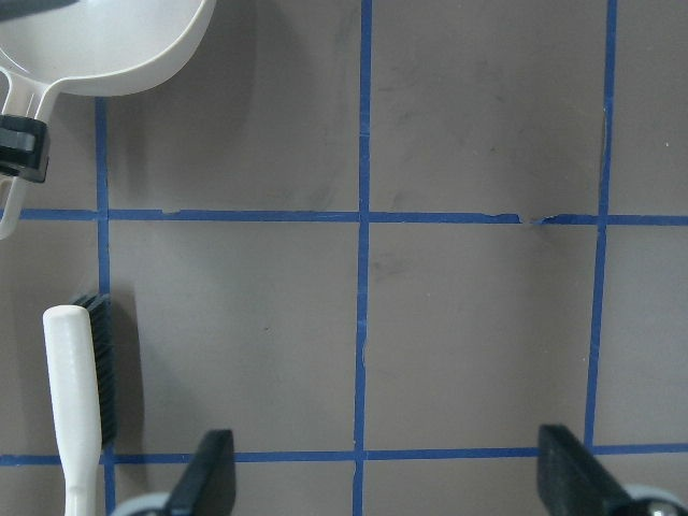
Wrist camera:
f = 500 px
### what depth is the spot at (565, 461) at
Round it.
About 13 cm.

### distance from camera to the spot at (104, 329)? Round it.
About 46 cm.

### What's the range from the camera to the spot at (490, 445)? Round it.
About 51 cm.

### Along the viewing direction, how far away is the spot at (131, 344)? Round it.
About 47 cm.

